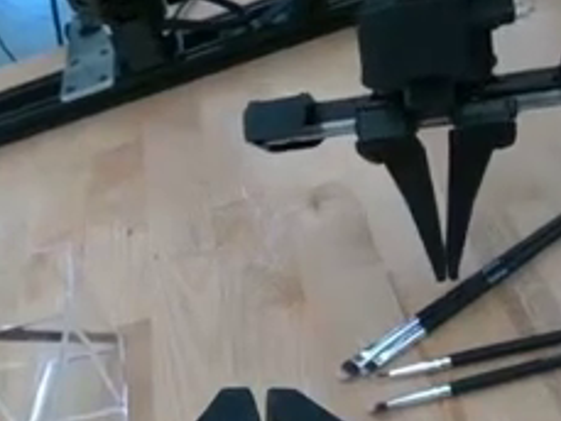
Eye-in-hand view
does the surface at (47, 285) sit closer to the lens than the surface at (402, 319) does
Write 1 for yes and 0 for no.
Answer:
0
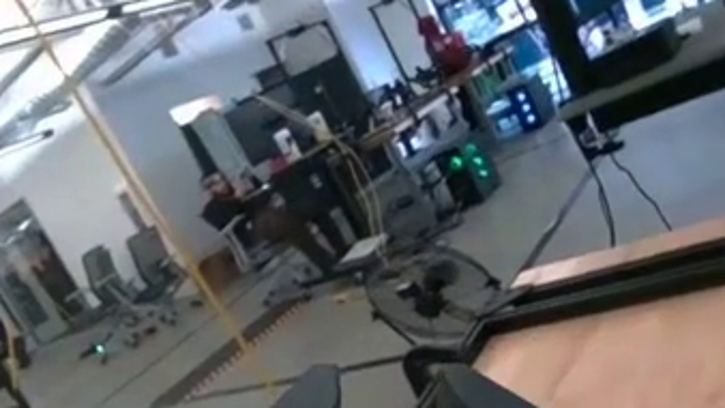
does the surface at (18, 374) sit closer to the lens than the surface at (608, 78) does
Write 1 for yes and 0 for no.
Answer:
0
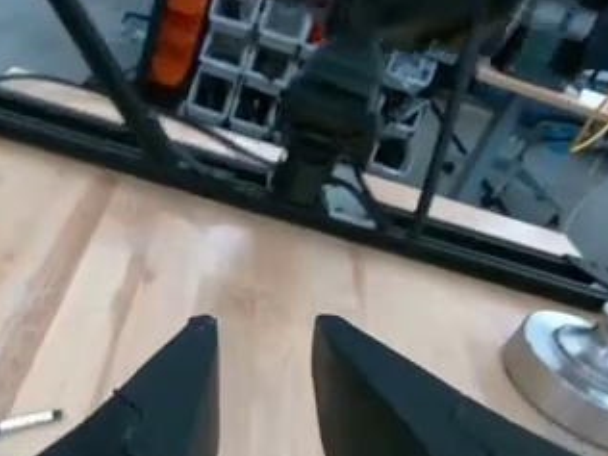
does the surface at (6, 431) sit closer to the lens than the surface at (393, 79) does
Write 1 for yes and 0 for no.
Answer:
1
